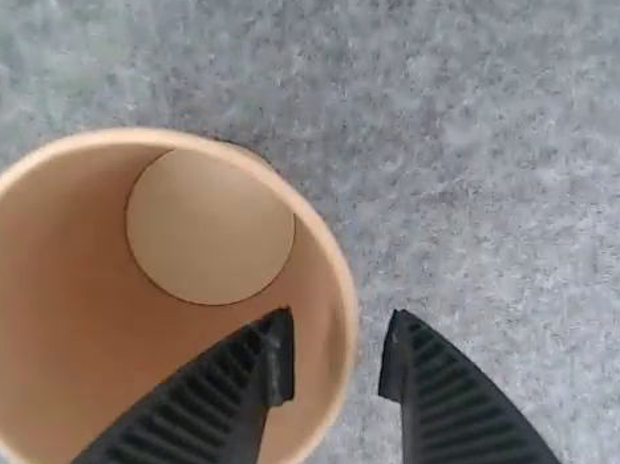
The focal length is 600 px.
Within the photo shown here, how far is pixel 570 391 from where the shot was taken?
20.8cm

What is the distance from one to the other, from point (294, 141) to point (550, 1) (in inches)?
3.36

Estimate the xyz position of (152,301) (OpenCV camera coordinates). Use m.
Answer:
(-0.048, 0.021, 0.184)

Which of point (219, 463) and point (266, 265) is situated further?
point (266, 265)

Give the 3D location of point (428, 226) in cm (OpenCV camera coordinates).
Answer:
(3.8, -0.2, 19.1)

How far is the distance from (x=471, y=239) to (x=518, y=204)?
1.8 cm

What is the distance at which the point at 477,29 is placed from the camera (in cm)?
17.7

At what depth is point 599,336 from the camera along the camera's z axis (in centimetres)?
20.3

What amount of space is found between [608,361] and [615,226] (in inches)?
1.88

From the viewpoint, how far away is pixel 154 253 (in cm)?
18.8

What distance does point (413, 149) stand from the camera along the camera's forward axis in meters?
0.185

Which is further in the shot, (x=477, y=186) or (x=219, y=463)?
(x=477, y=186)

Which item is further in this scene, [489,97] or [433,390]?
[489,97]

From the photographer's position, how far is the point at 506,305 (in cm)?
19.9

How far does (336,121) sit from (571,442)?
0.140 meters

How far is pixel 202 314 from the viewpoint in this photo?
19.2 centimetres

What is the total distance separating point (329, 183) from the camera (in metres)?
0.186

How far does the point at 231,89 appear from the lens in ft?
0.583

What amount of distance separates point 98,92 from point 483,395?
0.446 feet

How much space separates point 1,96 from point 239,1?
0.243ft

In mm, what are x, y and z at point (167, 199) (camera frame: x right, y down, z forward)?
(-44, -10, 186)
